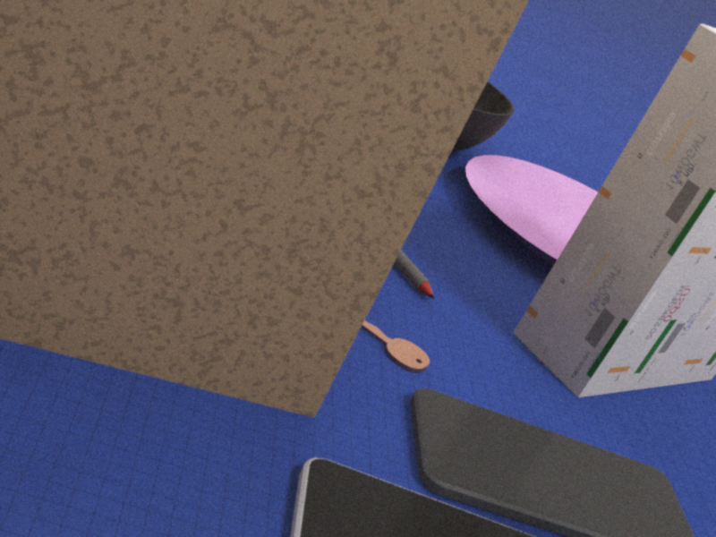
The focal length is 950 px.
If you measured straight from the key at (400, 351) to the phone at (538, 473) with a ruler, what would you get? Straight-line distance, the key at (400, 351) to the phone at (538, 473): 0.10 m.
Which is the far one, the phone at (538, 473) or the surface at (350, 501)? Between the phone at (538, 473) and the surface at (350, 501), the one lying at greater depth is the phone at (538, 473).
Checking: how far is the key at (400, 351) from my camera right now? The camera sees the key at (400, 351) at a depth of 0.54 m.
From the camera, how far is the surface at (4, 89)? The surface at (4, 89) appears at a camera distance of 0.35 m.
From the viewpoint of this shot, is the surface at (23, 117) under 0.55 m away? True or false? true
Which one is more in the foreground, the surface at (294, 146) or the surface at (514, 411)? Weighing the surface at (294, 146) against the surface at (514, 411) for camera distance, the nearer is the surface at (294, 146).
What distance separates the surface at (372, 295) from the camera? The camera's distance to the surface at (372, 295) comes out to 0.42 m.
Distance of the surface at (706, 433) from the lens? The surface at (706, 433) is at a depth of 0.62 m.
